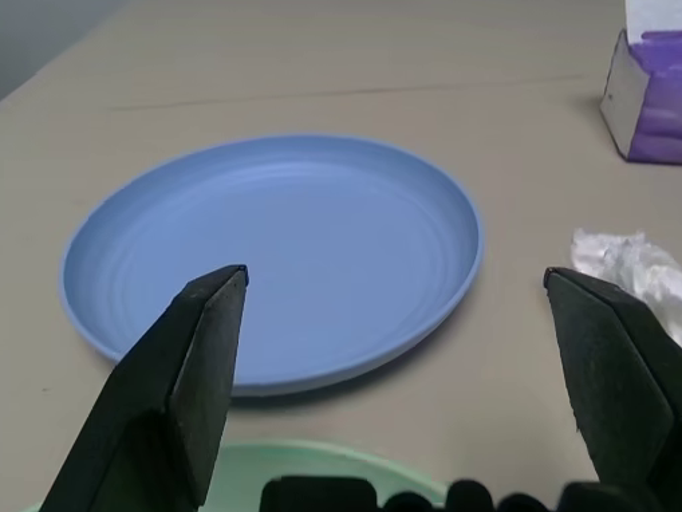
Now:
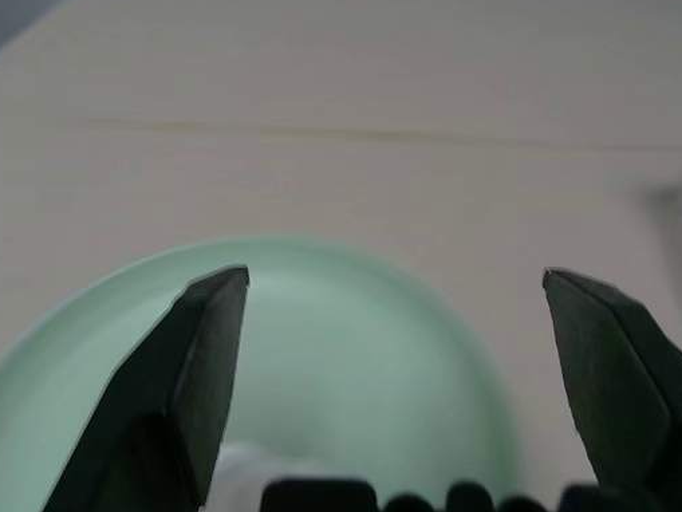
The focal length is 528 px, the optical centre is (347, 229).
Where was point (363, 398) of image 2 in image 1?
[393, 210]
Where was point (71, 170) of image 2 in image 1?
[133, 131]
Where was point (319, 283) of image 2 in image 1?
[348, 154]
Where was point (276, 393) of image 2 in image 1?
[325, 219]
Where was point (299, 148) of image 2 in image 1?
[316, 101]
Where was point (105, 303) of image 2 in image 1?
[183, 183]
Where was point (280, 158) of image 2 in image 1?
[302, 109]
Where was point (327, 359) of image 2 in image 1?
[362, 196]
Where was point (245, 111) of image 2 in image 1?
[268, 86]
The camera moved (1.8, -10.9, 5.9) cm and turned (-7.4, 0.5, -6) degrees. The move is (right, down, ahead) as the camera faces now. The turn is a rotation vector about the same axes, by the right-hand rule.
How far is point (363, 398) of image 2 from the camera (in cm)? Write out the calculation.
In image 1: (393, 210)
Lens distortion: small
Corrected for the turn = (393, 210) rotated by (7.4, -0.5, 6) degrees = (394, 146)
Disparity in y = 146 - 398 = -252 px
Pixels from centre = 146 - 229 = -83 px
Depth = (focal length * move down - pixels from centre * move ahead) / disparity = (528 * (-10.9) - (-83) * 5.9) / (-252) = (-5755.2 - (-489.7)) / (-252) = -5265.5 / (-252) = 20.9 cm
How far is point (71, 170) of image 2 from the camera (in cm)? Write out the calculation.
In image 1: (133, 131)
Lens distortion: small
Corrected for the turn = (133, 131) rotated by (7.4, -0.5, 6) degrees = (135, 35)
Disparity in y = 35 - 170 = -135 px
Pixels from centre = 35 - 229 = -194 px
Depth = (focal length * move down - pixels from centre * move ahead) / disparity = (528 * (-10.9) - (-194) * 5.9) / (-135) = (-5755.2 - (-1144.6)) / (-135) = -4610.6 / (-135) = 34.2 cm
